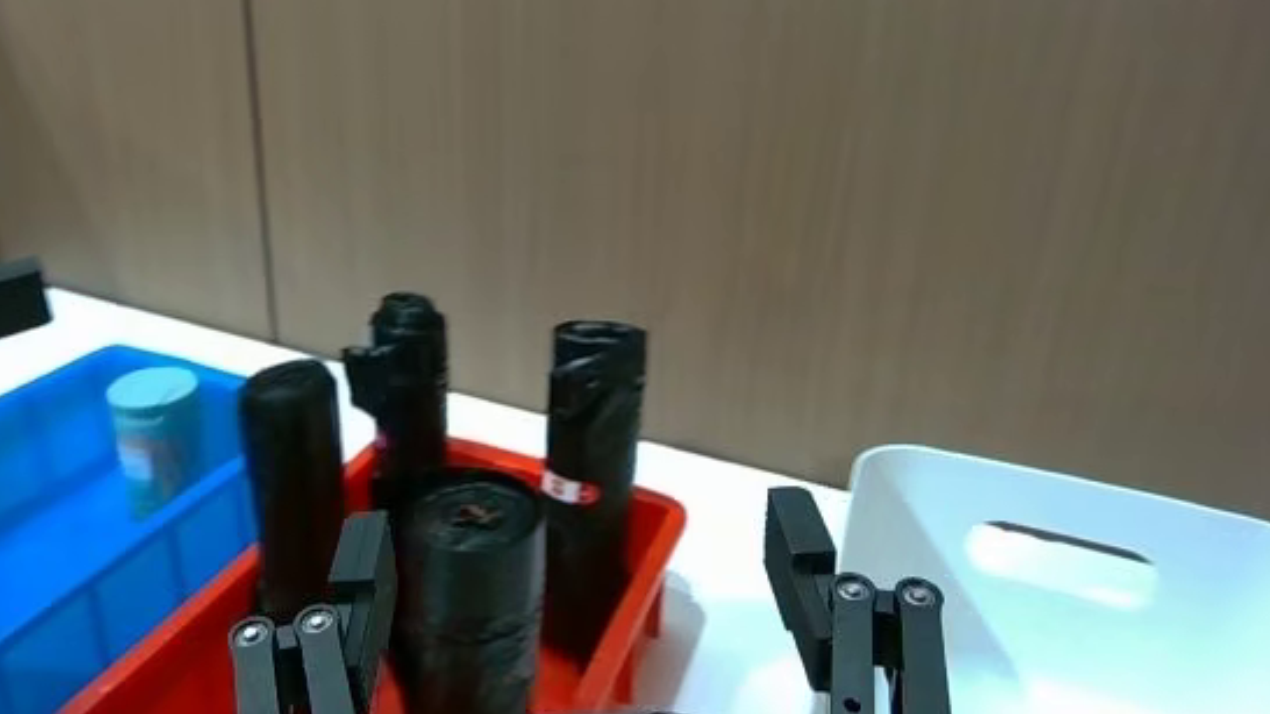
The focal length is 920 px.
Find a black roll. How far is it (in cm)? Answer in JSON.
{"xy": [596, 384], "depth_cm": 41.3}
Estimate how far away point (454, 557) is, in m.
0.28
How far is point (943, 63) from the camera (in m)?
0.50
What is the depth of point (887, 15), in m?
0.50
